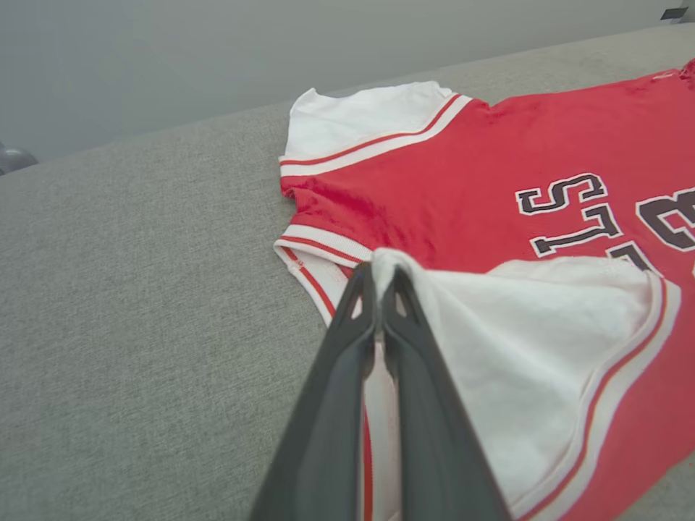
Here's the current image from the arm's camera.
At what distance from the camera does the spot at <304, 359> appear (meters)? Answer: 0.180 metres.
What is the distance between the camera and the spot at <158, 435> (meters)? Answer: 0.165 metres.
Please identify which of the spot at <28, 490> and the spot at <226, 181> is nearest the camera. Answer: The spot at <28, 490>.
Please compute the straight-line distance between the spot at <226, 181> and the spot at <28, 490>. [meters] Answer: 0.195 metres.
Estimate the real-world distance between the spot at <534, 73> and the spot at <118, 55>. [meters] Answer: 0.496 metres.
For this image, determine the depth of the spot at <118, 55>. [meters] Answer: 0.441 metres.
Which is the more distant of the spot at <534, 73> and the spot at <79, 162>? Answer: The spot at <534, 73>.
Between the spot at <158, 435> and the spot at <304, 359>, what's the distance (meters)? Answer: 0.073 metres.
